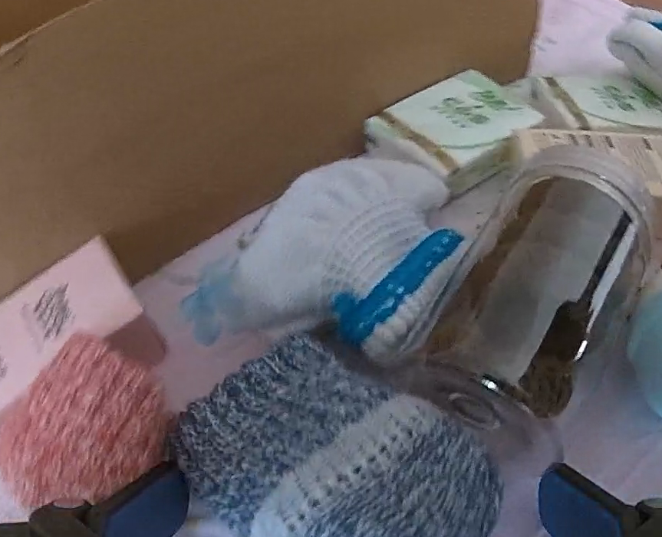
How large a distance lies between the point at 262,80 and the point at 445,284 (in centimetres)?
9.4

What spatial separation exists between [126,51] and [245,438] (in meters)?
0.113

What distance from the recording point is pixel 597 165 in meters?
0.160

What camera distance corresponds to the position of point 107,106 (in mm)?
159

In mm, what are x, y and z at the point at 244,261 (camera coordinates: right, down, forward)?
(-26, -2, 172)

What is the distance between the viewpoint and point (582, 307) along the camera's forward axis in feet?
0.451

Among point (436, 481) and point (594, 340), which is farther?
point (594, 340)

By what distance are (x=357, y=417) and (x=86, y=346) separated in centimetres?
8.1

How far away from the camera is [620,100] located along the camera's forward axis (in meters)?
0.231

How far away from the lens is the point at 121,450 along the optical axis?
129 millimetres

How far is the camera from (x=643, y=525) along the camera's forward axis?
0.080 m

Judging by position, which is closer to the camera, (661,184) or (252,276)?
(252,276)

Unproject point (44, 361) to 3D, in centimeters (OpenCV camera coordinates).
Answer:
(-8.9, 2.7, 15.9)

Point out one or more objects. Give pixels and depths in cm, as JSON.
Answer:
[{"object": "blue-and-white knitted mitten", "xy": [340, 478], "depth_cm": 11.3}]

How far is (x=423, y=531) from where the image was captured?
10.8 cm

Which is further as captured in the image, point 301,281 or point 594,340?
point 301,281

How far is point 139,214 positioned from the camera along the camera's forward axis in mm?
194

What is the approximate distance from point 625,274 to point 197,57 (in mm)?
144
